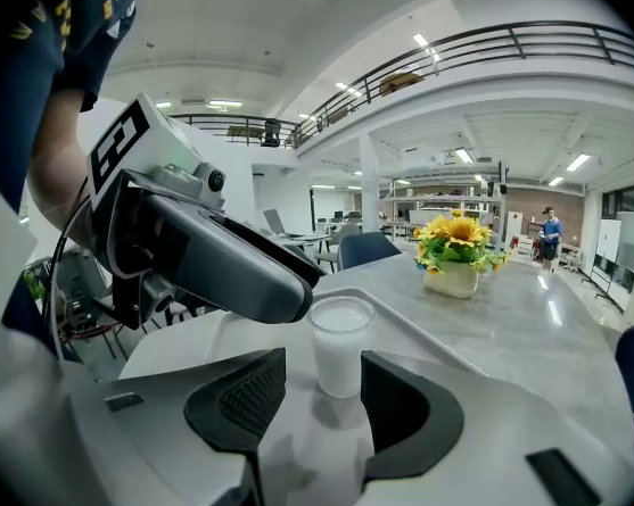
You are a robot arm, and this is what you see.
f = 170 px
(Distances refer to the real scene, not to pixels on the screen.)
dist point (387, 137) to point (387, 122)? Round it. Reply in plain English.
Estimated: 75 cm.
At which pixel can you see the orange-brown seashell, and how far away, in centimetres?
There isn't an orange-brown seashell in this view.
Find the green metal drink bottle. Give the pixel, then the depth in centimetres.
This image doesn't seem to have a green metal drink bottle in it.
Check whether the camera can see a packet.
No
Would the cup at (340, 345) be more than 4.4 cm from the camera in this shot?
Yes
